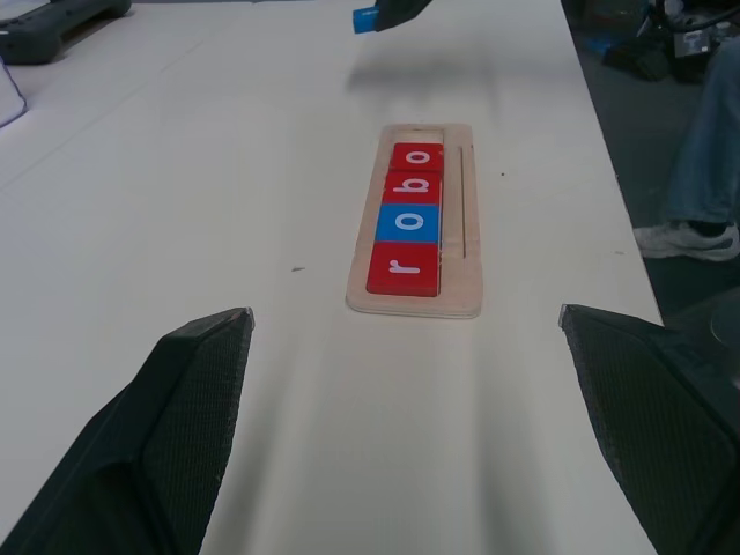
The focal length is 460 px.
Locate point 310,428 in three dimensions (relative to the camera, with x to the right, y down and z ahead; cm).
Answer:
(-2.5, 6.1, 18.7)

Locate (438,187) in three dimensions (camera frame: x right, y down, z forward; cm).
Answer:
(4.2, -5.7, 28.7)

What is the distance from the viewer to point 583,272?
0.241 m

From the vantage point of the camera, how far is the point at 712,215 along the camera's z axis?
43.38 inches

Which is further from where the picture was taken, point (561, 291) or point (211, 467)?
point (561, 291)

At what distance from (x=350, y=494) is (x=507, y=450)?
62 millimetres

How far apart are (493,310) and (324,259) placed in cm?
9.8

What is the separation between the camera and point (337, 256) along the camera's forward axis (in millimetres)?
264

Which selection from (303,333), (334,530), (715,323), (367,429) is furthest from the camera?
(715,323)

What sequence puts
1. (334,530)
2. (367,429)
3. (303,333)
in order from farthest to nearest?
(303,333) → (367,429) → (334,530)

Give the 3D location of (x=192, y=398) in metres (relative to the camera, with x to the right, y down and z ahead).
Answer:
(-0.028, 0.019, 0.071)

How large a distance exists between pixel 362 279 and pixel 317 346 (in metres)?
0.046

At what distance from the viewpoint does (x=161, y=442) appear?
2.46 inches

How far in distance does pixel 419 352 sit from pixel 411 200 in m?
0.104

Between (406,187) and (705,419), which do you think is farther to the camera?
(406,187)

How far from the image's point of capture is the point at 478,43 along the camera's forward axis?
49.4 cm

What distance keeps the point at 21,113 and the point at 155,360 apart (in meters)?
0.501

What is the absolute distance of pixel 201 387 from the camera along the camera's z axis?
0.074 m

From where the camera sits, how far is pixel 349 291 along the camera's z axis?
240 mm

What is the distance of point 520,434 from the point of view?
18.0 centimetres

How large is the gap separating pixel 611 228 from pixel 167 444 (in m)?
0.267

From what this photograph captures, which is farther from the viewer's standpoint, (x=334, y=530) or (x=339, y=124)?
(x=339, y=124)

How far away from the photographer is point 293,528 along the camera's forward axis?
16.0 cm
